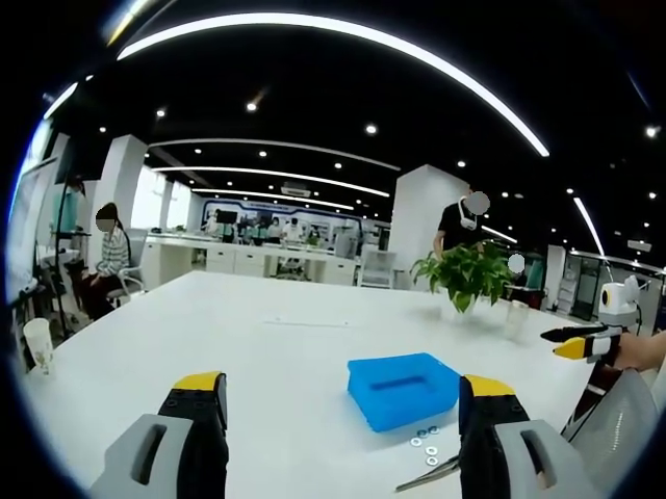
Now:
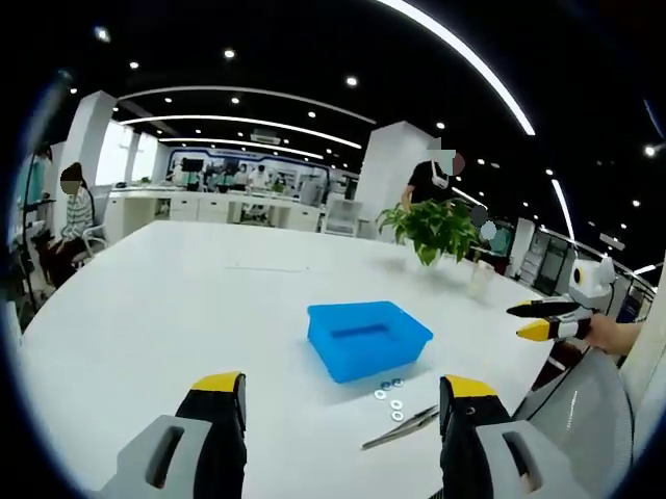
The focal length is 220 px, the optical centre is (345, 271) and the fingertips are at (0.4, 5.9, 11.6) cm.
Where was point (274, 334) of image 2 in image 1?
[314, 387]
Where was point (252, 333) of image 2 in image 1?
[293, 386]
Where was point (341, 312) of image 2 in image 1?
[380, 365]
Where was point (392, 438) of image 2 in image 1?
[426, 481]
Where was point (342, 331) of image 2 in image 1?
[381, 383]
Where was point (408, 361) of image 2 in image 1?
[444, 409]
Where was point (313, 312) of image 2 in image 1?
[353, 366]
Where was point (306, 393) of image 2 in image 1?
[345, 442]
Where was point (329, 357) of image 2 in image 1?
[368, 408]
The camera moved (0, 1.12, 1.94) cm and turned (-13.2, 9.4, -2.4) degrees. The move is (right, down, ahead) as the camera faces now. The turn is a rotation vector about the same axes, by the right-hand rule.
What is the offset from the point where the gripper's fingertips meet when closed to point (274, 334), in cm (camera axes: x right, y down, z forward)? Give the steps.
Same point in image 1: (314, 387)
Lens distortion: too large to triangulate
Estimated depth ≈ 31.7 cm
Right of the camera ≈ -11.1 cm
Down from the camera ≈ 9.7 cm
Offset = (right, down, depth) - fingertips = (-11.1, 9.7, 31.7) - (0.4, 5.9, 11.6) = (-11.5, 3.8, 20.1) cm
Is that point where the fingertips would close? no
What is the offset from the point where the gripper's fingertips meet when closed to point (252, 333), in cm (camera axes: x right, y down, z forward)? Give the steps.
Same point in image 1: (293, 386)
Lens distortion: too large to triangulate
Estimated depth ≈ 30.3 cm
Right of the camera ≈ -14.2 cm
Down from the camera ≈ 9.4 cm
Offset = (right, down, depth) - fingertips = (-14.2, 9.4, 30.3) - (0.4, 5.9, 11.6) = (-14.6, 3.5, 18.7) cm
Is that point where the fingertips would close? no
